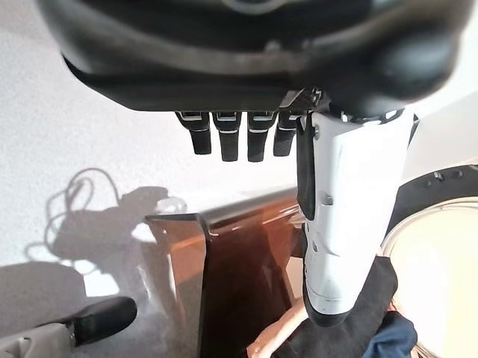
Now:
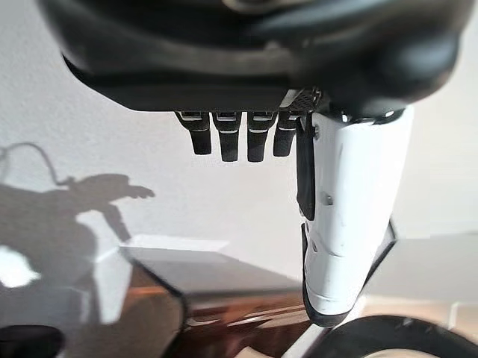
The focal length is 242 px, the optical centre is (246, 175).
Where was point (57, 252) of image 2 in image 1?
[95, 237]
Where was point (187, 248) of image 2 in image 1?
[209, 197]
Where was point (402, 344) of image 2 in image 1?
[430, 198]
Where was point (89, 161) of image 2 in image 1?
[83, 152]
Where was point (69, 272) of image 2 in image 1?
[115, 250]
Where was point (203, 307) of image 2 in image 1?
[216, 218]
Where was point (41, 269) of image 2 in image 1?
[90, 255]
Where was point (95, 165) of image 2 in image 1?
[90, 153]
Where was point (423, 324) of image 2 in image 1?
[446, 173]
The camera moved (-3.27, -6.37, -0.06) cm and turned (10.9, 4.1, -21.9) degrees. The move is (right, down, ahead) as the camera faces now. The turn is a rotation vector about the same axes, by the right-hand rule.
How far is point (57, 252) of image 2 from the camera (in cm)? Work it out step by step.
Match in image 1: (95, 237)
Lens distortion: small
With the camera's turn undone = (95, 237) rotated by (-10.9, -4.1, 21.9) degrees = (39, 220)
Parallax in y = 220 - 252 = -32 px
Pixels from centre = 220 - 175 = 45 px
Depth = (focal length × move down - pixels from centre × move ahead) / parallax = (242 × (-6.37) - 45 × (-0.06)) / (-32) = (-1541.54 - (-2.7)) / (-32) = -1538.84 / (-32) = 48.1 cm
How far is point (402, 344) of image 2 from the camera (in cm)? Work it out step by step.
Match in image 1: (430, 198)
Lens distortion: small
With the camera's turn undone = (430, 198) rotated by (-10.9, -4.1, 21.9) degrees = (384, 308)
Parallax in y = 308 - 344 = -36 px
Pixels from centre = 308 - 175 = 133 px
Depth = (focal length × move down - pixels from centre × move ahead) / parallax = (242 × (-6.37) - 133 × (-0.06)) / (-36) = (-1541.54 - (-7.98)) / (-36) = -1533.56 / (-36) = 42.6 cm
